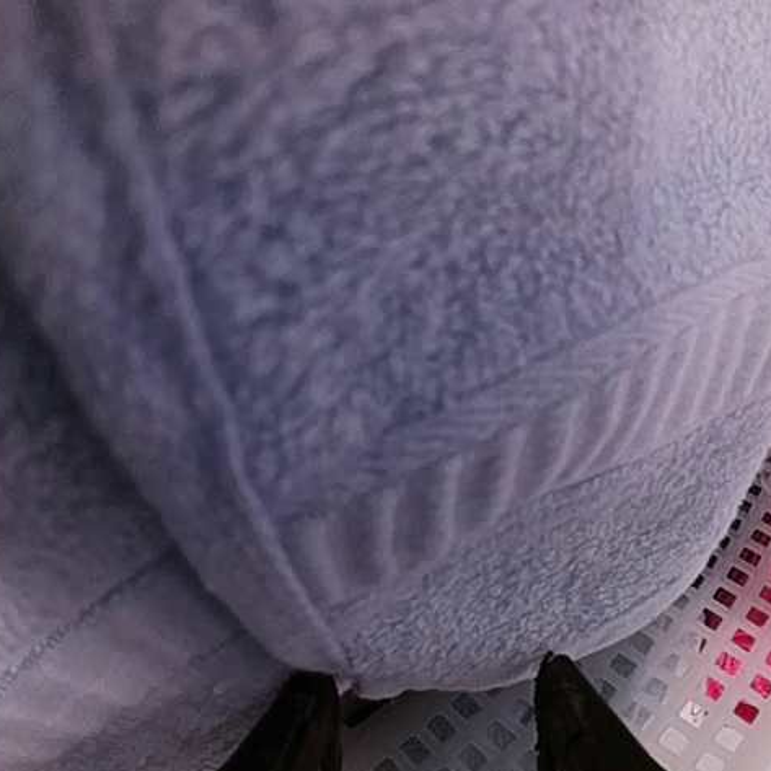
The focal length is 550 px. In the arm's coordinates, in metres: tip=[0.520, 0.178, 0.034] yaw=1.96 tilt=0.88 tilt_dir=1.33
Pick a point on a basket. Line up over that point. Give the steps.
Basket: pixel (721, 685)
Where the gripper would land: (439, 683)
Error right in the image ≈ 0.062 m
Error up in the image ≈ -0.061 m
Image right, in the arm's axes = (cos(yaw), sin(yaw)) = (cos(1.96), sin(1.96)) = (-0.379, 0.925)
Image up, in the arm's axes = (-sin(yaw), cos(yaw)) = (-0.925, -0.379)
Move = error right · image right + error up · image up = 0.062 · (-0.379, 0.925) + (-0.061) · (-0.925, -0.379) = (0.033, 0.080) m
New position = tip + move = (0.520, 0.178) + (0.033, 0.080) = (0.553, 0.258) m
Distance to move = √(0.033² + 0.080²) = 0.087 m
Lined up to begin with (within 0.02 m)? 0.087 ≥ 0.02, so no
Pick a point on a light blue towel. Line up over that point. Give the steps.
Light blue towel: pixel (354, 341)
Where the gripper would land: (439, 683)
Error right in the image ≈ 0.005 m (measured in the arm's xy plane; from this camera angle, the point appears left of the landing spot)
Error up in the image ≈ 0.076 m
Image right, in the arm's axes = (cos(yaw), sin(yaw)) = (cos(1.96), sin(1.96)) = (-0.379, 0.925)
Image up, in the arm's axes = (-sin(yaw), cos(yaw)) = (-0.925, -0.379)
Move = error right · image right + error up · image up = 0.005 · (-0.379, 0.925) + 0.076 · (-0.925, -0.379) = (-0.072, -0.024) m
New position = tip + move = (0.520, 0.178) + (-0.072, -0.024) = (0.448, 0.154) m
Distance to move = √((-0.072)² + (-0.024)²) = 0.076 m
Lined up to begin with (within 0.02 m)? 0.076 ≥ 0.02, so no
